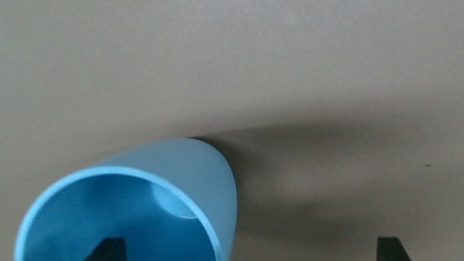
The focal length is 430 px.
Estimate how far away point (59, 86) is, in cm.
24.6
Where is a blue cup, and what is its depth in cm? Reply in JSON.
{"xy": [184, 245], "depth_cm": 22.2}
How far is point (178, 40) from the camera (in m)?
0.240
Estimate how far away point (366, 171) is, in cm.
24.5
